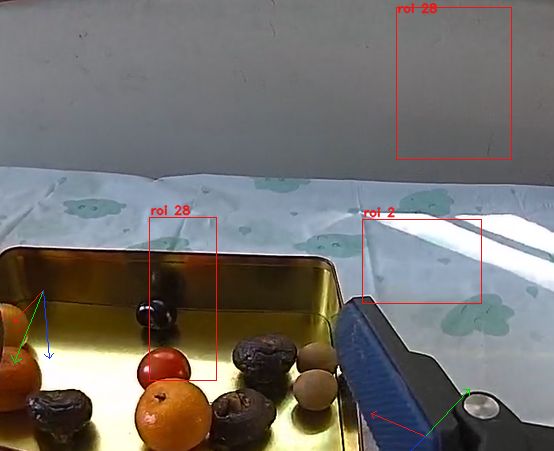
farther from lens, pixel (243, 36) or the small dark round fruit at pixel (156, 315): pixel (243, 36)
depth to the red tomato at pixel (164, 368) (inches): 11
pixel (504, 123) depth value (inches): 25
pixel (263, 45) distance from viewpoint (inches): 24
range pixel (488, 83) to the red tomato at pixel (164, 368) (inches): 21
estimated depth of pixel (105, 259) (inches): 13
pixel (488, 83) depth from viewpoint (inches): 24
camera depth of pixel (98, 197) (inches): 21
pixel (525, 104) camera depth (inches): 24
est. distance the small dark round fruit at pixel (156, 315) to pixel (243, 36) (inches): 16
